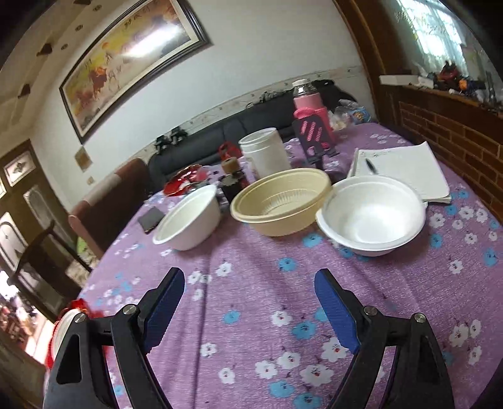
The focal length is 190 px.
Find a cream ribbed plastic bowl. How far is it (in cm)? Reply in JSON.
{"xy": [282, 203], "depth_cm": 32.0}
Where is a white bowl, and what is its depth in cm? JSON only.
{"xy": [373, 215], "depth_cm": 21.6}
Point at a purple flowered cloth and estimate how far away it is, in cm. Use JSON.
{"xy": [250, 337], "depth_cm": 16.9}
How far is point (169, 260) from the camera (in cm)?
32.9
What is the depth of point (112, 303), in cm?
28.9
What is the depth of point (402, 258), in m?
0.16
